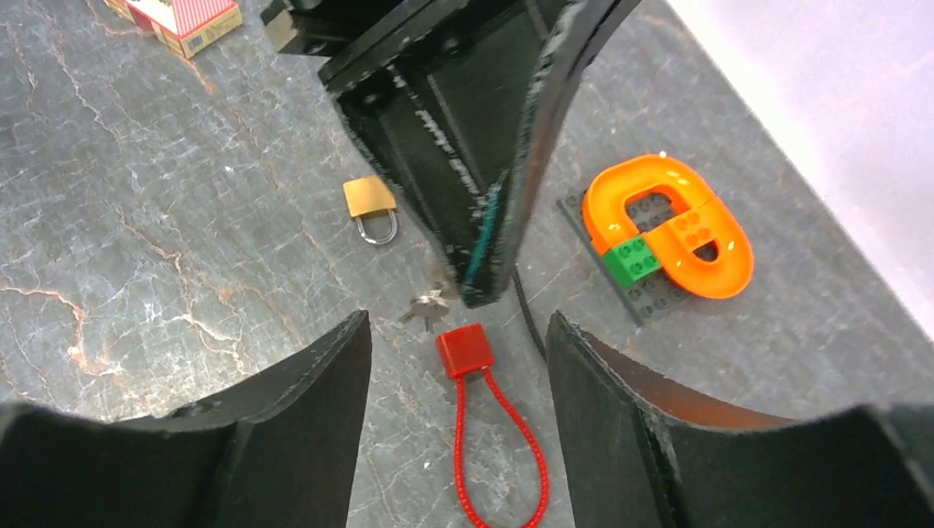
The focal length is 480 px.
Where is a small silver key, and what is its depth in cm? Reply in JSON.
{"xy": [430, 308], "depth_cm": 35.2}
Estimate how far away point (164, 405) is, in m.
0.295
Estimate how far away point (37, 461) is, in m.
0.036
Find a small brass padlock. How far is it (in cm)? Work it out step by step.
Location: (368, 195)
Endpoints: (365, 177), (380, 244)
Apparent span = √((380 - 365)² + (244 - 177)²) = 69 px
Physical span ≈ 5.5 cm
Distance from the camera = focal length × physical span / apparent span = 480 × 5.5 / 69 = 38.3 cm
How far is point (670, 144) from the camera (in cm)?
48.3
